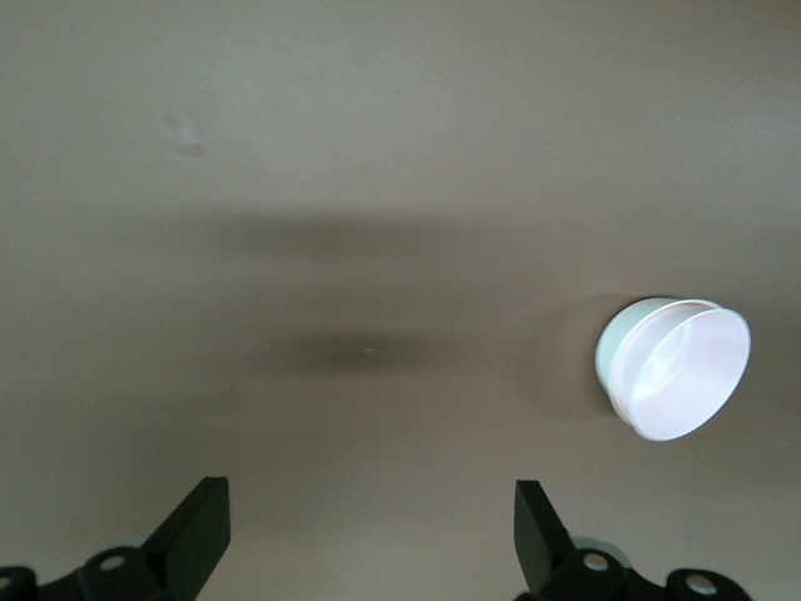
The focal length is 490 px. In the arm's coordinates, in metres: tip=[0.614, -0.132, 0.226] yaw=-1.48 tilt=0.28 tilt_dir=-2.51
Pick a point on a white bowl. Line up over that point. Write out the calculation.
White bowl: at (671, 356)
Spot straight below the gripper: (347, 289)
Offset right in the picture ≈ 0.287 m
Offset up in the picture ≈ -0.076 m
Picture right, in the arm's axes = (cos(yaw), sin(yaw)) = (cos(-1.48), sin(-1.48)) = (0.091, -0.996)
Picture up, in the arm's axes = (-sin(yaw), cos(yaw)) = (0.996, 0.091)
Move = offset right * picture right + offset up * picture up = 0.287 * (0.091, -0.996) + (-0.076) * (0.996, 0.091) = (-0.050, -0.293) m
Target = tip + move = (0.614, -0.132) + (-0.050, -0.293) = (0.564, -0.425) m
Distance to move = sqrt((-0.050)^2 + (-0.293)^2) = 0.297 m
Already lined up (within 0.02 m)? 0.297 >= 0.02, so no
